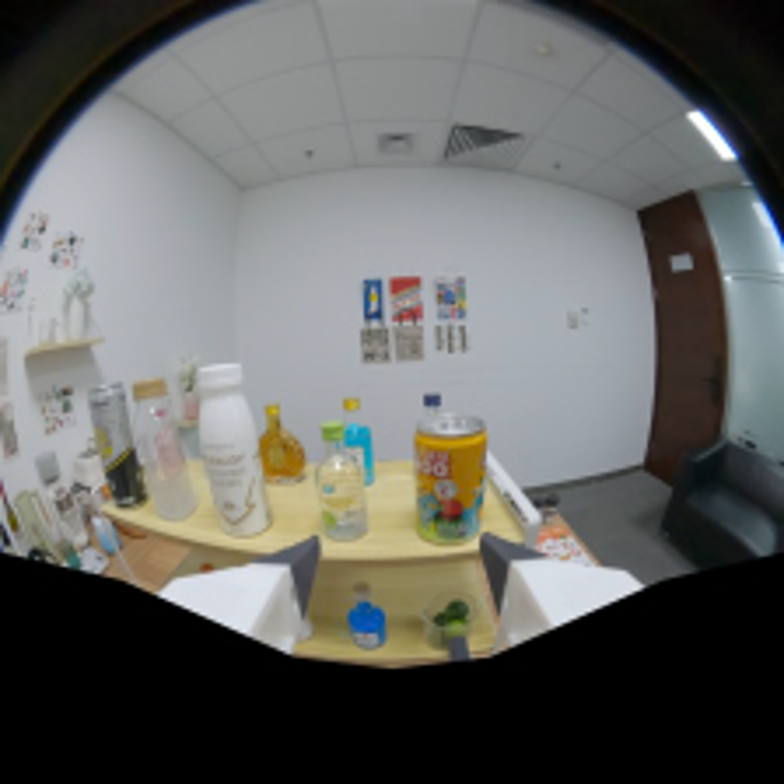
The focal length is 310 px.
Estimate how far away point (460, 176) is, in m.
1.78
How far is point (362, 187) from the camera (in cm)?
181.2
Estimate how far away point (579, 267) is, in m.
1.88
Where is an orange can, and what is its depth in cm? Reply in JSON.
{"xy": [449, 477], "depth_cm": 20.4}
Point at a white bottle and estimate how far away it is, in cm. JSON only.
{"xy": [229, 449], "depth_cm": 21.3}
